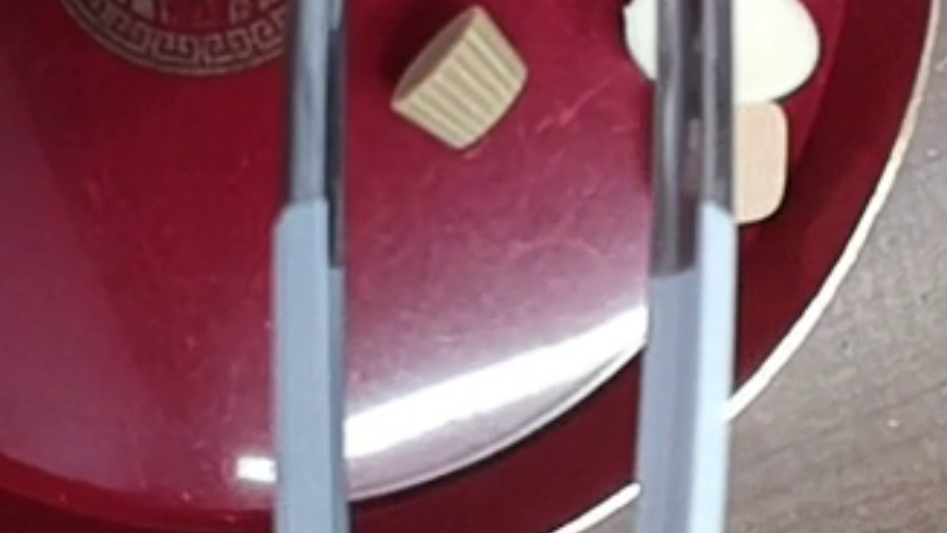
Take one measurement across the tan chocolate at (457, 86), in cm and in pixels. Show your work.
Actual size ~ 2.4 cm
Endpoints: (418, 126), (506, 38)
Size in the image = sqrt((506 - 418)**2 + (126 - 38)**2) = 124 px
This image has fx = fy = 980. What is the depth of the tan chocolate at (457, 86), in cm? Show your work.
Distance from the camera = focal length * actual size / size in the image = 980 * 2.4 / 124 = 19.0 cm
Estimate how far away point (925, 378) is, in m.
0.24
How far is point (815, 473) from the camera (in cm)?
24.2
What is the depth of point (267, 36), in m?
0.19
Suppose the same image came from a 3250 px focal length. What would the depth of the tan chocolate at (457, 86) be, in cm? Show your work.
Distance from the camera = focal length * actual size / size in the image = 3250 * 2.4 / 124 = 62.9 cm
